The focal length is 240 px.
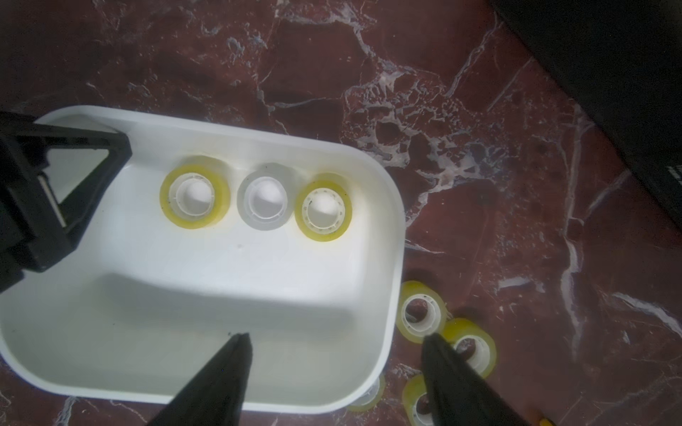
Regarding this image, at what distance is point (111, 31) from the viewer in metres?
0.203

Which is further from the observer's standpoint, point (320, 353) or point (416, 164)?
point (416, 164)

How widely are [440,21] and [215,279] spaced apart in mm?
301

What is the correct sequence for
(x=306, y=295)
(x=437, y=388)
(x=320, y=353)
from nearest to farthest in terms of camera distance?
(x=437, y=388)
(x=320, y=353)
(x=306, y=295)

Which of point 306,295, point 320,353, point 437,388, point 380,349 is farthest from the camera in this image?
point 306,295

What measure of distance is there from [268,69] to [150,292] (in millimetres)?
209

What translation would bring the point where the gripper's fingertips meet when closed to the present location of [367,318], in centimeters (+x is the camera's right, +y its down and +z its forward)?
(2.5, 2.9, 9.3)

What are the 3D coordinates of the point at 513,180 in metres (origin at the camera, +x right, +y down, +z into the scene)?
(0.172, -0.027, 0.231)

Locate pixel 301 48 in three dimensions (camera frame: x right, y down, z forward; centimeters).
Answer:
(-3.0, -13.5, 21.4)

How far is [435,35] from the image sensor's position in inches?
8.74

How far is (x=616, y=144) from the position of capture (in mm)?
231

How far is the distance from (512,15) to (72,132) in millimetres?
336

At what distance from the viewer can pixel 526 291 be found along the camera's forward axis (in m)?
0.235

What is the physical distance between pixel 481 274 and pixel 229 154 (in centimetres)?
25.1

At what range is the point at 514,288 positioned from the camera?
0.234 m

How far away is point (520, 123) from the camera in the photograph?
0.230m

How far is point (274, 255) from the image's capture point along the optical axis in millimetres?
214

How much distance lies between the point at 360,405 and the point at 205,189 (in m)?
0.221

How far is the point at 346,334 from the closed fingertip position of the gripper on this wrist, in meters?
0.119

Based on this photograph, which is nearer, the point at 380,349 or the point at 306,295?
the point at 380,349

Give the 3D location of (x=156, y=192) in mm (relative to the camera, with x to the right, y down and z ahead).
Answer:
(-154, -14, 206)

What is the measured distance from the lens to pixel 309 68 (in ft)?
0.706

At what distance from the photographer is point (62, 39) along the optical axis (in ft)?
0.656

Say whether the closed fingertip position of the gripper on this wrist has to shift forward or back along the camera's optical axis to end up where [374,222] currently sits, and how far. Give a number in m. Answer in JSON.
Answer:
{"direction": "forward", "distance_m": 0.108}

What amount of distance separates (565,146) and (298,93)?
0.262m

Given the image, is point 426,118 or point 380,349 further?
point 426,118

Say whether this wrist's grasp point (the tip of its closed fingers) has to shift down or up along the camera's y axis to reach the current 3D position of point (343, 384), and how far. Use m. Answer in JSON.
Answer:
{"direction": "down", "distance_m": 0.061}
